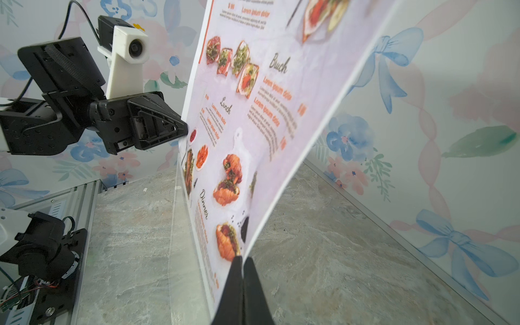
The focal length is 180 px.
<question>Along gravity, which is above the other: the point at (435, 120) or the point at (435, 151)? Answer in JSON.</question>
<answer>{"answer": "point at (435, 120)"}</answer>
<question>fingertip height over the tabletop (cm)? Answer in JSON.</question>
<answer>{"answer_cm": 35.0}</answer>
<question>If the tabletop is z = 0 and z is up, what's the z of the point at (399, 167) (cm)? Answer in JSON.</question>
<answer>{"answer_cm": 14.8}</answer>
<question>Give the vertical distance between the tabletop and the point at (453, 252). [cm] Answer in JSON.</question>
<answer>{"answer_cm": 4.1}</answer>
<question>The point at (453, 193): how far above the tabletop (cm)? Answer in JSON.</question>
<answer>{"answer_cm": 15.6}</answer>
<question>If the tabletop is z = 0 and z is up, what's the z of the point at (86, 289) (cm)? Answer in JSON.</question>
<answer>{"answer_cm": 0.0}</answer>
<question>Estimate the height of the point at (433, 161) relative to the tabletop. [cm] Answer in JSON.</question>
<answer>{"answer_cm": 19.6}</answer>
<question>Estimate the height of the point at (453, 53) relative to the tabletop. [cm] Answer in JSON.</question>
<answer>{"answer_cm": 37.3}</answer>
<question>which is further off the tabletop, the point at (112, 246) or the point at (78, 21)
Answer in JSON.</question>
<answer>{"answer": "point at (78, 21)"}</answer>
